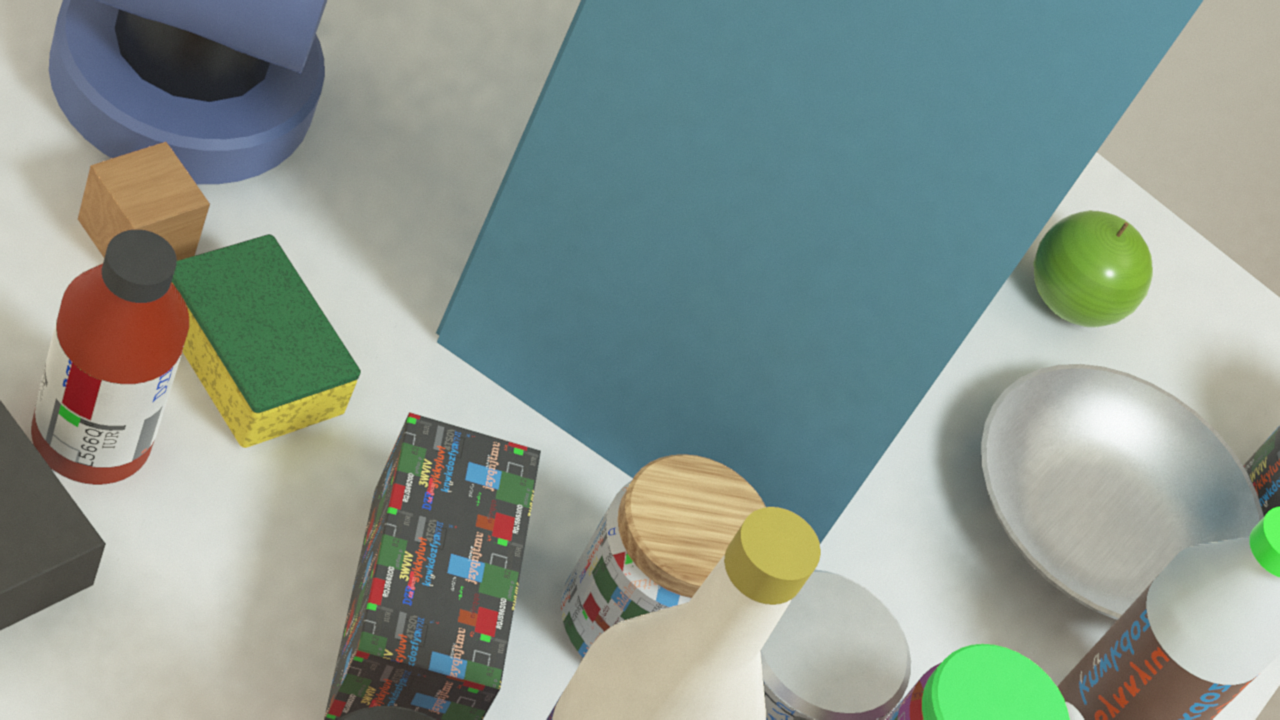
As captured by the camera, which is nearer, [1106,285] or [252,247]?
[252,247]

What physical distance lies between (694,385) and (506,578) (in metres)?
0.14

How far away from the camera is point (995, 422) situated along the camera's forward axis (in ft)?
4.37

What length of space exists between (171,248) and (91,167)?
154mm

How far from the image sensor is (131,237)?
1.08 metres

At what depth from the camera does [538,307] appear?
4.017 ft

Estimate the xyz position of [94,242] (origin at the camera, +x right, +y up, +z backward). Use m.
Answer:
(-0.269, 0.058, -1.244)

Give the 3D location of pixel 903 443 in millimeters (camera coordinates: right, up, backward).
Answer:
(140, -44, -1340)

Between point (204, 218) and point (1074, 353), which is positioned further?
point (1074, 353)

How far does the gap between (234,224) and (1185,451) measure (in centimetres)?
52.6

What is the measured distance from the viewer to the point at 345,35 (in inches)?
54.52

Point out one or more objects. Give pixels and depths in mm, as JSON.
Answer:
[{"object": "box", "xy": [437, 575], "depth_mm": 1112}, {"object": "bowl", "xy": [1108, 480], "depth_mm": 1367}]

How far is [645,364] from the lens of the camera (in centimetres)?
121.1

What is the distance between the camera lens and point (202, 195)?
1230mm

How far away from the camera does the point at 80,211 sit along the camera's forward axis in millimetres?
1245

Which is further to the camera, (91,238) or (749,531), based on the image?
(91,238)

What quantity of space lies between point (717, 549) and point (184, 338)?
10.02 inches

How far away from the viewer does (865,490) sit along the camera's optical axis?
131.2 cm
